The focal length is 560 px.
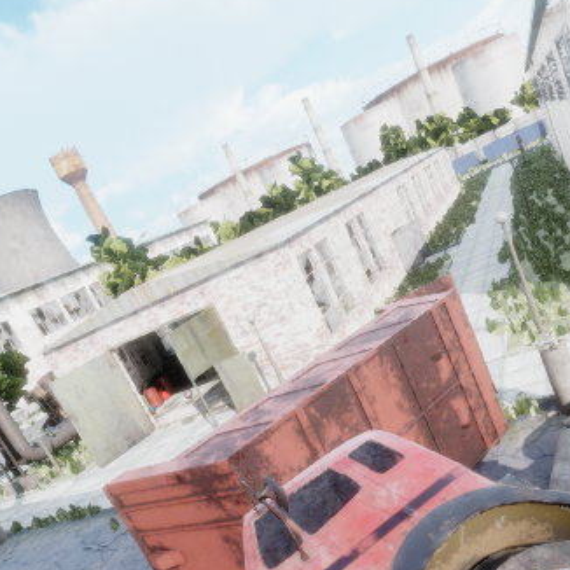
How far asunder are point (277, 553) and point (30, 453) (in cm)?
2207

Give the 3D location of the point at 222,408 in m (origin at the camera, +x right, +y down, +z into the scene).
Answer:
(-2.45, 5.01, 21.93)

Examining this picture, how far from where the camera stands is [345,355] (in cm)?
962

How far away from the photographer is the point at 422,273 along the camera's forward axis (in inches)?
1073

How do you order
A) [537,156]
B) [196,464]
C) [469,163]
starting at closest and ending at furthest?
[196,464]
[537,156]
[469,163]

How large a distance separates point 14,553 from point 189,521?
40.8ft

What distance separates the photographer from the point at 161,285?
21.1 meters

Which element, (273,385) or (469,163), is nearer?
(273,385)

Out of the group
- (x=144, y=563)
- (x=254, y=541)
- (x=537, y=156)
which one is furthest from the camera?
(x=537, y=156)

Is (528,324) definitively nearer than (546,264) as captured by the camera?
Yes

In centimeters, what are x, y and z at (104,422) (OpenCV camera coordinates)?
(-726, 564, 2228)

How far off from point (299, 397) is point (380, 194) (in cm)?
2526

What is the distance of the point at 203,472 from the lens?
7689mm

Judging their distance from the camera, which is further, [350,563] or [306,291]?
[306,291]

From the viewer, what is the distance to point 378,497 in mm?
4827

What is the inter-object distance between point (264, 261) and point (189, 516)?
12.1 meters

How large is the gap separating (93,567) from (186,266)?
11899 mm

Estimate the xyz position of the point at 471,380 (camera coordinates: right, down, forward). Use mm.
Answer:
(3584, 1866, 10432)

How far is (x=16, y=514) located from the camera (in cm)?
2119

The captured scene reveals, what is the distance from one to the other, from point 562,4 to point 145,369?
2321 centimetres

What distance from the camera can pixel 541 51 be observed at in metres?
28.7

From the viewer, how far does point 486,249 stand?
28042 millimetres

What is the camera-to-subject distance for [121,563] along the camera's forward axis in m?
13.0
